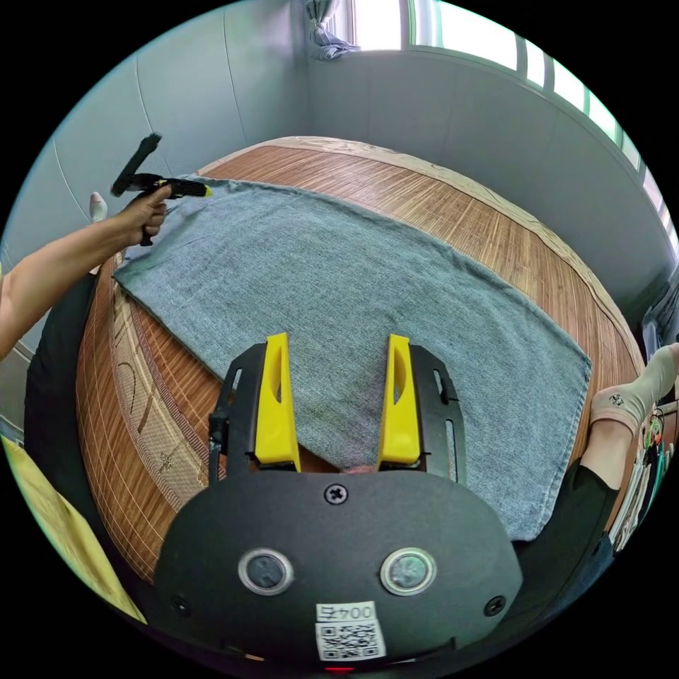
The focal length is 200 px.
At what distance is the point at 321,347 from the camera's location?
0.506ft

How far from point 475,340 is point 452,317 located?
1.14 inches

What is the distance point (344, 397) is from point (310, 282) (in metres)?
0.112

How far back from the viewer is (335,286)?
179mm

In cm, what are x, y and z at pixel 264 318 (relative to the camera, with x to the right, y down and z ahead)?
(-6.8, -2.3, 17.0)

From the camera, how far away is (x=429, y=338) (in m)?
0.150

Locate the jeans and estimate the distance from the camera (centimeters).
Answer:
(353, 283), 17.9 centimeters

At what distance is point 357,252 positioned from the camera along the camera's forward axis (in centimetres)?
19.4

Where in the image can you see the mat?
(453, 205)

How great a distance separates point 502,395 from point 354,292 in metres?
0.158

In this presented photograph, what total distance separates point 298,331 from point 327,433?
0.084 m

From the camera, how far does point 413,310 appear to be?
0.161m

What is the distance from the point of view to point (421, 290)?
0.168 metres

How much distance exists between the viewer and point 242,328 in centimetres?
16.9

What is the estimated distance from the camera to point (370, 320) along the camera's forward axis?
0.529 ft

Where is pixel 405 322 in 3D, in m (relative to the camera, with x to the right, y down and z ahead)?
(0.055, -0.018, 0.157)
